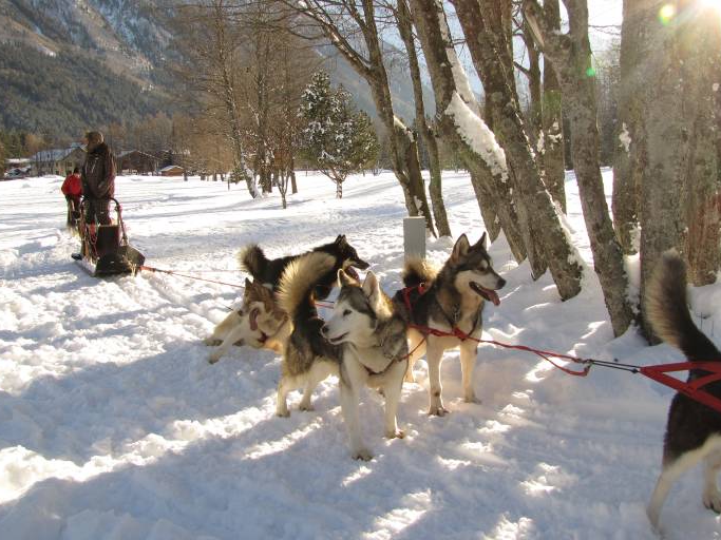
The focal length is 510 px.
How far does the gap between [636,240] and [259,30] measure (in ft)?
25.9

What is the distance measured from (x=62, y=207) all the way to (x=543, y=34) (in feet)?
92.4

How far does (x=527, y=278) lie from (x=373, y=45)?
19.3 feet

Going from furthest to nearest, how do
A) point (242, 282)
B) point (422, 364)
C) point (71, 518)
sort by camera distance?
point (242, 282), point (422, 364), point (71, 518)

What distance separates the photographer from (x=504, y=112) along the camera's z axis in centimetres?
536

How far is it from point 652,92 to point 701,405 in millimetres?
2699

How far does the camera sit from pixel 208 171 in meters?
76.2

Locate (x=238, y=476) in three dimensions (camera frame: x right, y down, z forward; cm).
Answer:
(-72, 121, 303)

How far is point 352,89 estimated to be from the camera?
39.5 meters

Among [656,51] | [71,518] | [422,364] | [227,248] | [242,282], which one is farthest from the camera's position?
[227,248]

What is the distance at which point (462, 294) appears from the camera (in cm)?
404

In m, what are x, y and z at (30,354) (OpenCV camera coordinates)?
(-3.18, 0.82, 5.05)

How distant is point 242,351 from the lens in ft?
17.4

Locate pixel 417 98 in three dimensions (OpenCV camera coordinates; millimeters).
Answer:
(1169, -3510, 10494)

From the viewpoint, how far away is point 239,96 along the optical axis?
92.5 feet

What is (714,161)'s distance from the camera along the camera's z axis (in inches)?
174

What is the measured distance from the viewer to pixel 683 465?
230cm

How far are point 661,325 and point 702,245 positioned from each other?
2426 millimetres

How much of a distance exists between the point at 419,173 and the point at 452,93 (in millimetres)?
4961

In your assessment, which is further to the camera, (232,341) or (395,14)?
(395,14)

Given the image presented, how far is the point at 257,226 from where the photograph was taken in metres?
16.1

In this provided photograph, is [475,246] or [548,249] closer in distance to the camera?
[475,246]

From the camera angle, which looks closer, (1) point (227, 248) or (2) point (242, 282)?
(2) point (242, 282)
